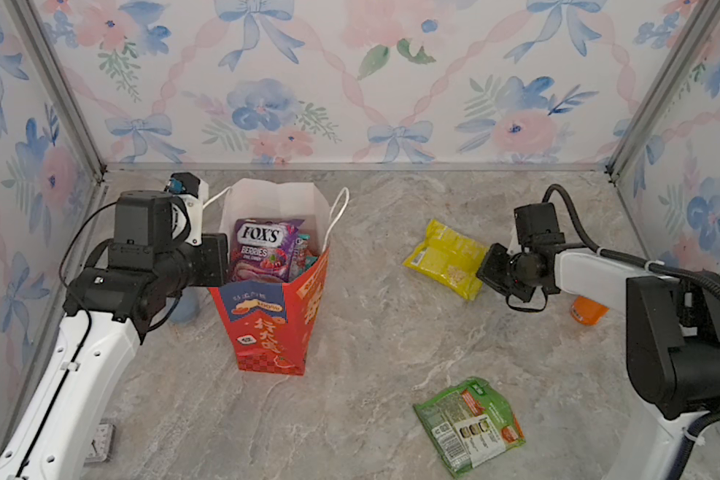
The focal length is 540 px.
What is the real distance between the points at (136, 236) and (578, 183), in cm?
99.6
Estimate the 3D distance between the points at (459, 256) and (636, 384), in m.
0.491
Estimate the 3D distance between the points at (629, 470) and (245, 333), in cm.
52.8
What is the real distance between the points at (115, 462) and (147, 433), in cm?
5.9
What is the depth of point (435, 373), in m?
0.931
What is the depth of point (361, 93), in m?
1.125
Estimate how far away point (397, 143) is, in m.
1.229
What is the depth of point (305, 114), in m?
1.168
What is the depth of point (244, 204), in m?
0.881
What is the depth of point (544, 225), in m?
0.831
